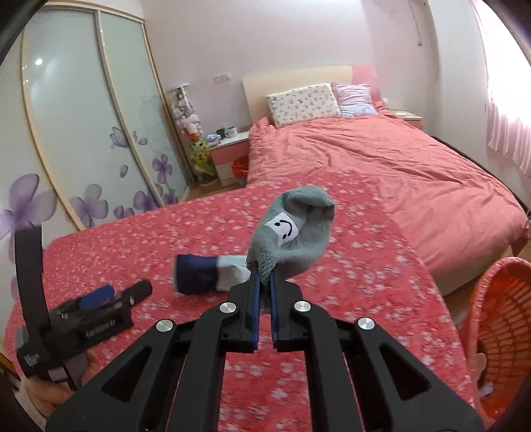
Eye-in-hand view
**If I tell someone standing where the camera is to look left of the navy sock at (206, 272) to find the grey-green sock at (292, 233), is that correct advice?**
no

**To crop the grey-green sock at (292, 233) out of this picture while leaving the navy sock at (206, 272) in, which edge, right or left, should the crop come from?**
right

